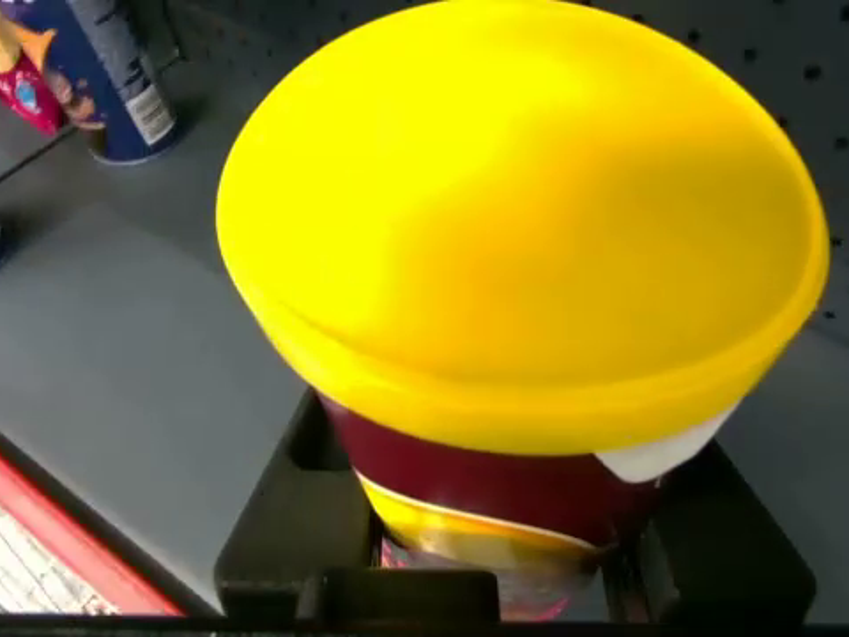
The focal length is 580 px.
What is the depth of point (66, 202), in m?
0.387
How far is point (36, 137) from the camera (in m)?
0.423
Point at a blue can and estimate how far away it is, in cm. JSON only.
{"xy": [73, 32], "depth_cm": 32.0}
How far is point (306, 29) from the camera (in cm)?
39.1
